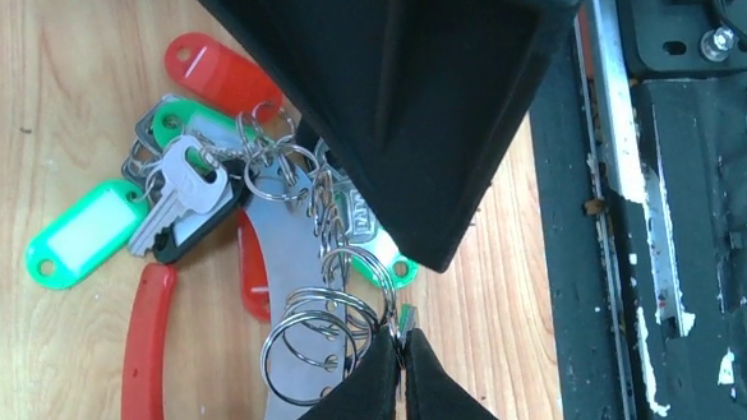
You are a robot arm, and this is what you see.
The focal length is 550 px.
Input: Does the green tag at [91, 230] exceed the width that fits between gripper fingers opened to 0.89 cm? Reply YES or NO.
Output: YES
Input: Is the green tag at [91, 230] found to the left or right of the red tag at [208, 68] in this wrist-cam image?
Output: left
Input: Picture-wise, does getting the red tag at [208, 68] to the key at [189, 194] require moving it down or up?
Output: down
